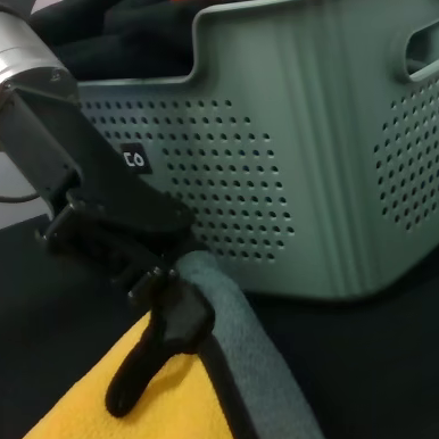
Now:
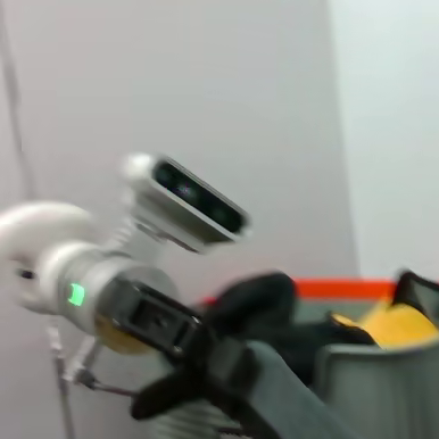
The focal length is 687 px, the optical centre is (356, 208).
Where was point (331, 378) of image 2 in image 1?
[210, 50]
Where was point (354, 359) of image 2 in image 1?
[236, 20]
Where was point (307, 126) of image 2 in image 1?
out of view
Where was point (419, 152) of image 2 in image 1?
out of view
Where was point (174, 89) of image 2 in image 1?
out of view
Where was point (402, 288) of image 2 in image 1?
out of view
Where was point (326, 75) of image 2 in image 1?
out of view
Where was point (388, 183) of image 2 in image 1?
out of view
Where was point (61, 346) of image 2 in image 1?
out of view
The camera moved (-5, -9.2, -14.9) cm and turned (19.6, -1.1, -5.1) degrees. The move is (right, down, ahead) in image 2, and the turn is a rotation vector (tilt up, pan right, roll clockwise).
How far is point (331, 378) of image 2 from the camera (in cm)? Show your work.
In image 1: (210, 50)
Lens distortion: small
Without the rotation = (210, 50) rotated by (-19.6, 1.1, 5.1) degrees = (231, 276)
Disparity in y = 276 − 378 = -102 px
Pixels from centre = 276 − 208 = 68 px
Depth = (focal length × move down − pixels from centre × move ahead) / disparity = (687 × (-9.2) − 68 × (-14.9)) / (-102) = (-6320.4 − (-1013.2)) / (-102) = -5307.2 / (-102) = 52.0 cm
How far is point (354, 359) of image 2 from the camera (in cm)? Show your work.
In image 1: (236, 20)
Lens distortion: small
Without the rotation = (236, 20) rotated by (-19.6, 1.1, 5.1) degrees = (260, 251)
Disparity in y = 251 − 359 = -108 px
Pixels from centre = 251 − 208 = 43 px
Depth = (focal length × move down − pixels from centre × move ahead) / disparity = (687 × (-9.2) − 43 × (-14.9)) / (-108) = (-6320.4 − (-640.7)) / (-108) = -5679.7 / (-108) = 52.6 cm
